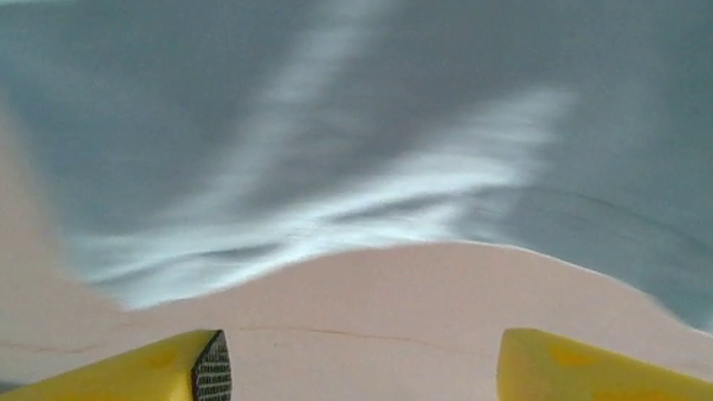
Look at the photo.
Input: Suppose you drive the end effector forward by 10 centimetres. Would you still come up short of the t-shirt @ [367, 61]? Return a boolean.
Output: false
Input: In the gripper's own frame, where vertically is the t-shirt @ [367, 61] compared with the gripper's line of pointing? Round it.
Output: I'd say 3 centimetres up.
